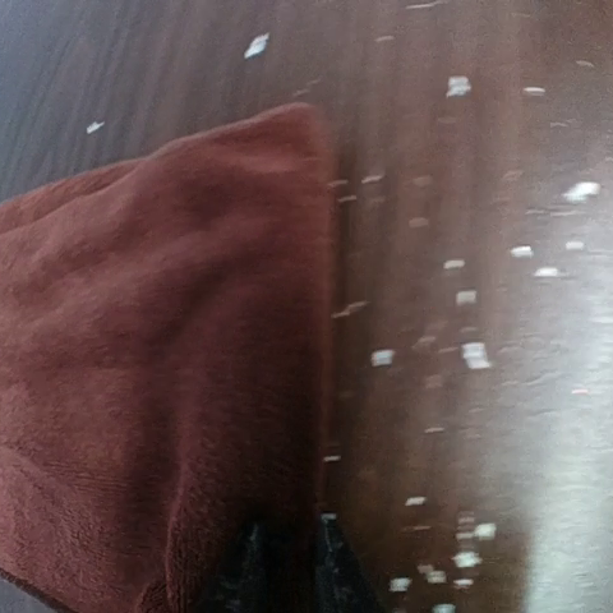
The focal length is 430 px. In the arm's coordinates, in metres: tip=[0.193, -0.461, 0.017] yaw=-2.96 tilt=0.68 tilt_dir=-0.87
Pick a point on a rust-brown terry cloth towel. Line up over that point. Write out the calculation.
Rust-brown terry cloth towel: at (102, 388)
Going straight down, the gripper lands at: (293, 538)
Error right in the picture ~ -0.058 m
Error up in the picture ~ 0.035 m
Picture right, in the arm's axes = (cos(yaw), sin(yaw)) = (cos(-2.96), sin(-2.96)) = (-0.984, -0.181)
Picture up, in the arm's axes = (-sin(yaw), cos(yaw)) = (0.181, -0.984)
Move = error right * picture right + error up * picture up = -0.058 * (-0.984, -0.181) + 0.035 * (0.181, -0.984) = (0.063, -0.024) m
Goal = tip + move = (0.193, -0.461) + (0.063, -0.024) = (0.256, -0.485) m
Distance to move = sqrt(0.063**2 + (-0.024)**2) = 0.067 m
Lined up before the move (within 0.02 m)? 0.067 >= 0.02, so no
